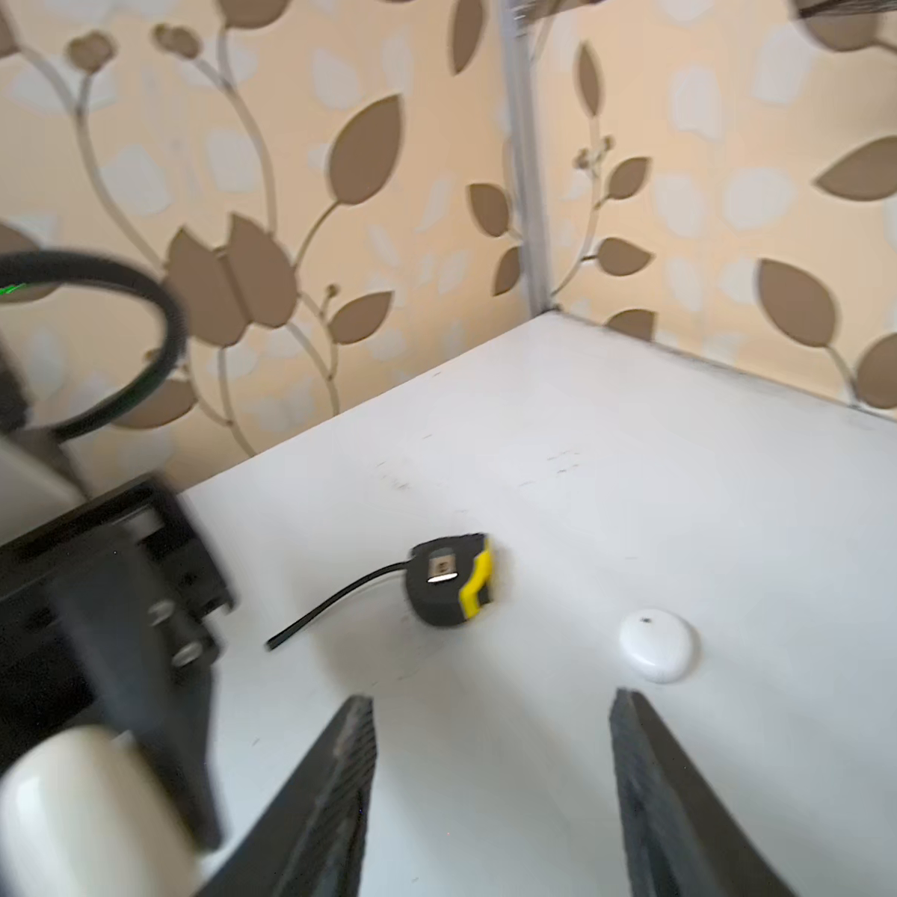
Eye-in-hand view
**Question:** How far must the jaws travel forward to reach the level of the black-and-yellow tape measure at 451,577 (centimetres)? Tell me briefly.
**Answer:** 24.4 cm from the fingertips.

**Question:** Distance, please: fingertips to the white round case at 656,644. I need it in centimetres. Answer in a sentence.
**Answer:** It measures 28.2 cm.

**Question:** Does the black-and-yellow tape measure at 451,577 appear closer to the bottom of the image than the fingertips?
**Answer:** No.

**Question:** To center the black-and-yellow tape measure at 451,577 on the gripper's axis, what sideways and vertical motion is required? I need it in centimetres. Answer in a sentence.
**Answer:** It's 3.0 cm left and 18.3 cm down in the gripper's frame.

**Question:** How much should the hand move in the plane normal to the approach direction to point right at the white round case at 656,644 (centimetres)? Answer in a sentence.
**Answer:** In the end effector's frame, pointing the fingers straight at the white round case at 656,644 calls for a shift of 11.3 cm right and 18.4 cm down.

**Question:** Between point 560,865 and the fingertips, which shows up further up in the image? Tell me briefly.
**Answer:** The fingertips are further up in the image.

